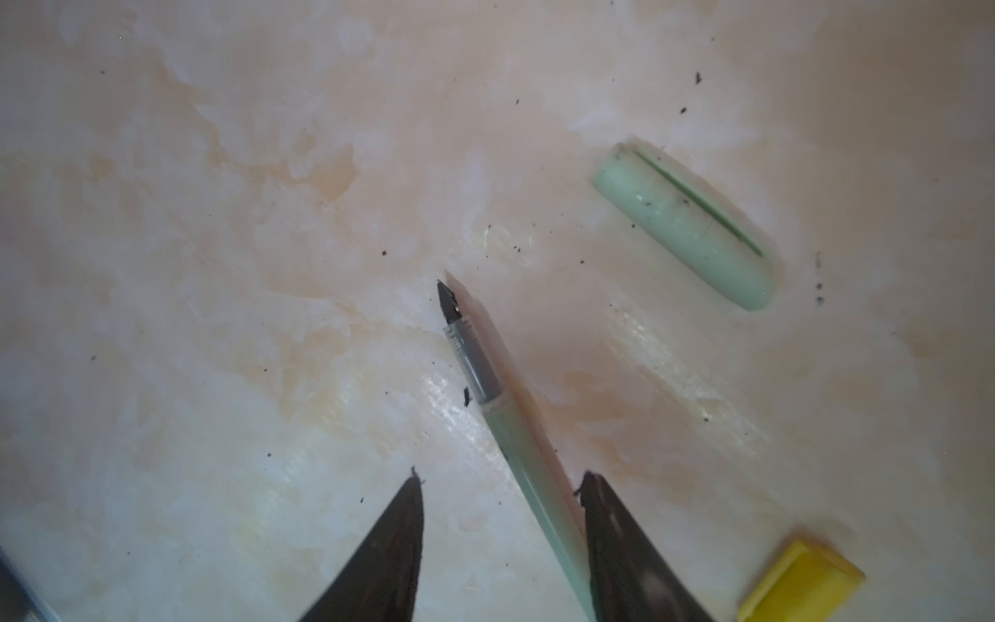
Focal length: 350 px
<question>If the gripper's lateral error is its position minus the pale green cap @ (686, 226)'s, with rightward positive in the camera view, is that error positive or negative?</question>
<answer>Negative</answer>
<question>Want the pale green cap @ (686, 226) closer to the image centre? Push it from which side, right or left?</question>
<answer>Right</answer>
